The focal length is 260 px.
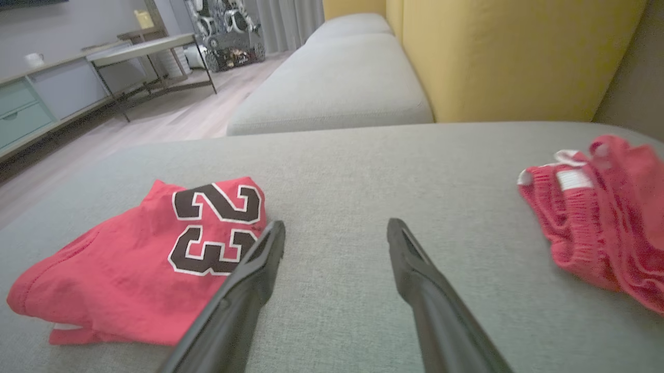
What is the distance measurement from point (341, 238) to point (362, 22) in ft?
6.896

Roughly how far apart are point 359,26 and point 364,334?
80.34 inches

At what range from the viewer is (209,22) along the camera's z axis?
300.0cm

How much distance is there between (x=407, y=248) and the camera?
0.294ft

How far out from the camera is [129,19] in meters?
2.424

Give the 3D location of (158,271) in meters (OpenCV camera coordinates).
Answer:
(-0.153, 0.057, 0.223)

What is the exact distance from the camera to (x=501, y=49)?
45.2 centimetres

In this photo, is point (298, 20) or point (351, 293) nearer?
point (351, 293)

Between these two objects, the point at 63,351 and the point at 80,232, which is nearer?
the point at 63,351

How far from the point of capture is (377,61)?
860 mm

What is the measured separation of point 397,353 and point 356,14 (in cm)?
283.2

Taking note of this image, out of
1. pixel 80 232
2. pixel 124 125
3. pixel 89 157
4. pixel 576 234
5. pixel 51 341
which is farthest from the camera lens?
pixel 124 125

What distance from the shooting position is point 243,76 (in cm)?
258.4

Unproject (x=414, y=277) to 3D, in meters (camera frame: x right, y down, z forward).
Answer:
(0.026, 0.022, 0.080)

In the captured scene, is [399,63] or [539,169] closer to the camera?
[539,169]

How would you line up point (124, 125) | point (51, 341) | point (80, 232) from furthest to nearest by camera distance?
1. point (124, 125)
2. point (80, 232)
3. point (51, 341)

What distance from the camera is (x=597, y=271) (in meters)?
0.181

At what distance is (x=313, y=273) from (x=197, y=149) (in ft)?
1.248

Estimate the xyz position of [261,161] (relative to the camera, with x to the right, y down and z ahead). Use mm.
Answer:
(-110, -71, 396)

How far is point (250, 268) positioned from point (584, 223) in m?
0.248

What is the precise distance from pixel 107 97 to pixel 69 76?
0.945 ft

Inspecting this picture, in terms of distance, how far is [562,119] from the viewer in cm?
51.5

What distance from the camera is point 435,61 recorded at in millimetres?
637
